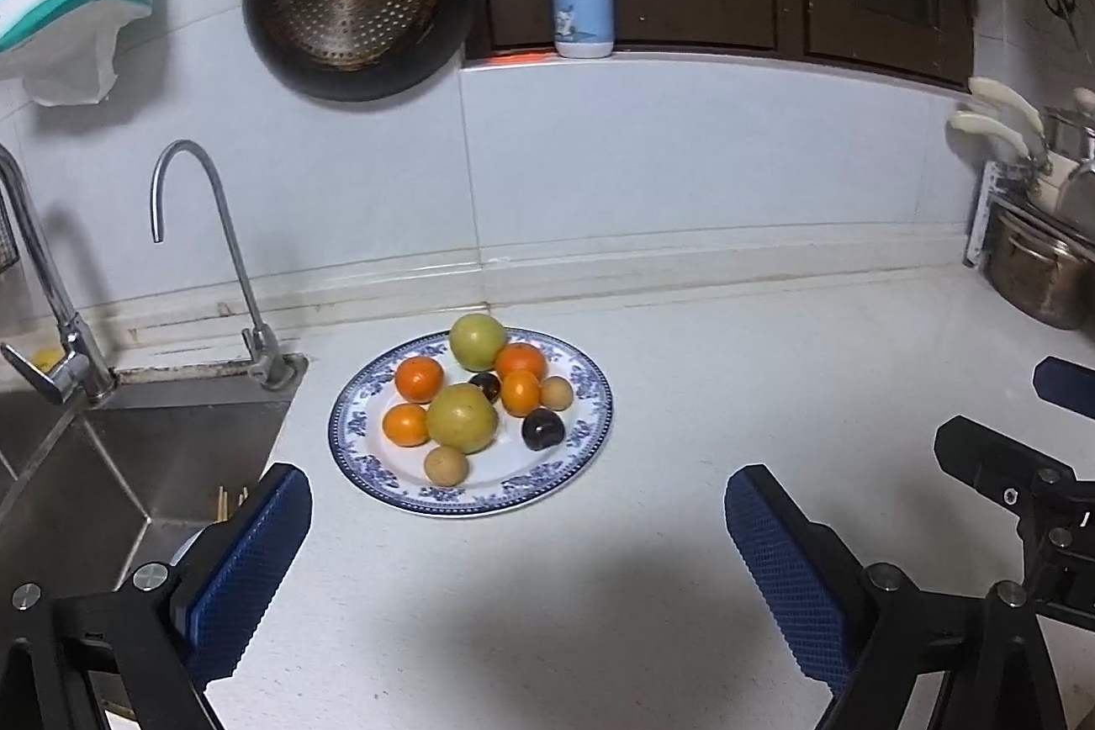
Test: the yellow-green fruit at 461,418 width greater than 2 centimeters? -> yes
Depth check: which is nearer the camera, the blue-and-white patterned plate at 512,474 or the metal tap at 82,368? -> the blue-and-white patterned plate
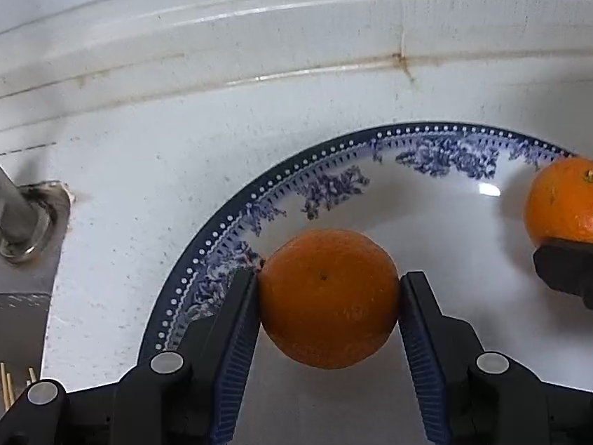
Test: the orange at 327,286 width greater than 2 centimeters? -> yes
